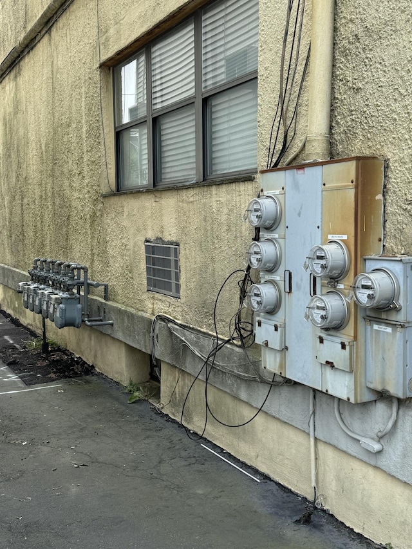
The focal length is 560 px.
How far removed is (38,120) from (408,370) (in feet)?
26.7

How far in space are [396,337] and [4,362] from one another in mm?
6768

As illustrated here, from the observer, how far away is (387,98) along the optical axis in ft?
10.6

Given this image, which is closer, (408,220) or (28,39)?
(408,220)

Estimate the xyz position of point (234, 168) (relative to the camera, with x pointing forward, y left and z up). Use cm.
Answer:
(484, -24, 92)

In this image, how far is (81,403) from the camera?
253 inches

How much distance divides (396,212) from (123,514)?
276 cm

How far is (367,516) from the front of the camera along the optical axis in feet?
11.5

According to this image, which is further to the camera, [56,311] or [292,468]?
[56,311]

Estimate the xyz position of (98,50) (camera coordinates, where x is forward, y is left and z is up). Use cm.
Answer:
(688, 132, 276)

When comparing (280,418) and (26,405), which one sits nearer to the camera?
(280,418)

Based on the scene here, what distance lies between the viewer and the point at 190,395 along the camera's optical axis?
542 centimetres

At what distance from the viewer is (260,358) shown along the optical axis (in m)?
4.31

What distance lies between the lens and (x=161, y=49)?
5863 millimetres

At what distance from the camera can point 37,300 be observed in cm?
769

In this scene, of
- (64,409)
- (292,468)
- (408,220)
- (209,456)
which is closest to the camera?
(408,220)

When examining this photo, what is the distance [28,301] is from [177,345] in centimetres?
354

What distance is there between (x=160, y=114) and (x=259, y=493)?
3892mm

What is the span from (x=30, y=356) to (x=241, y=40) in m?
5.99

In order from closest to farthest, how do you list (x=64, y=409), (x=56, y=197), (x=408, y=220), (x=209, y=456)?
1. (x=408, y=220)
2. (x=209, y=456)
3. (x=64, y=409)
4. (x=56, y=197)

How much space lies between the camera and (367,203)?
3174mm

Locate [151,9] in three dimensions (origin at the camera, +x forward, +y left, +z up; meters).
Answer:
(5.56, 0.54, 2.64)

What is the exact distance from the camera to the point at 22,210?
10.8m
